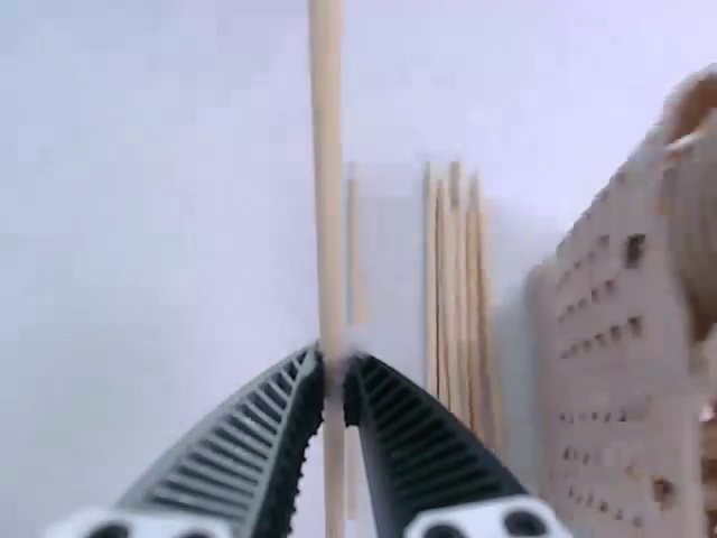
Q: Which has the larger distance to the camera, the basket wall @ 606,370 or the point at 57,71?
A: the point at 57,71
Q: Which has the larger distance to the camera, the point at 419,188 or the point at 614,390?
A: the point at 419,188
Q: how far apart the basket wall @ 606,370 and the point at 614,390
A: 0.9 cm
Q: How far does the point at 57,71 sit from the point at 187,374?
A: 24.8 cm
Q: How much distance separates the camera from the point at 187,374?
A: 30.0 cm
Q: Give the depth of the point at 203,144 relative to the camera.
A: 33.8 cm
